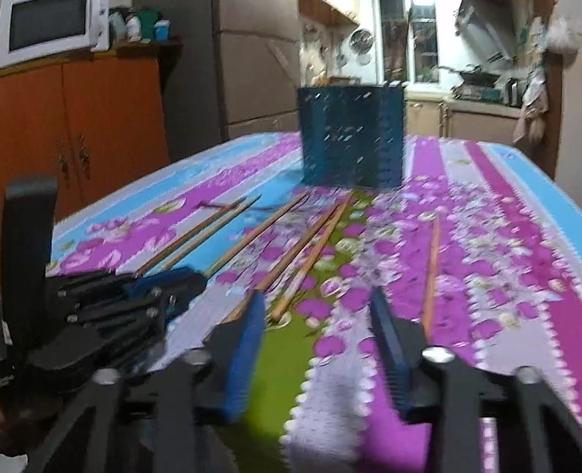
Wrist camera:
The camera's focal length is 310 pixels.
<question>Calculate the distance from the spot at (240, 160) to the spot at (339, 427). Measure in centimetres. Answer in a sentence.</question>
<answer>It's about 56.3 cm.</answer>
<question>Which would the camera see as farther away: the spot at (339, 427) or the spot at (481, 270)? Answer in a sentence.</question>
<answer>That would be the spot at (481, 270).</answer>
<question>Estimate how far from the lens the spot at (220, 37) is. Measure in centimetres. Tell me briefly.</question>
<answer>Around 89.2 cm.</answer>
<question>Find which of the spot at (380, 105) and the spot at (240, 160) lies farther from the camera. Answer in a sentence.</question>
<answer>The spot at (240, 160) is more distant.</answer>
<question>How far off is the spot at (526, 335) from whoever took this picture in centimetres? Tell me briefly.</question>
<answer>14.9 cm.</answer>
<question>the depth at the spot at (402, 291) in centimetres? Answer in a sentence.</question>
<answer>It's about 21.2 cm away.</answer>
<question>In three-dimensional space, how far apart are the spot at (380, 105) and the spot at (481, 270) in centimetres? Tell me briefly.</question>
<answer>About 22.6 cm.</answer>
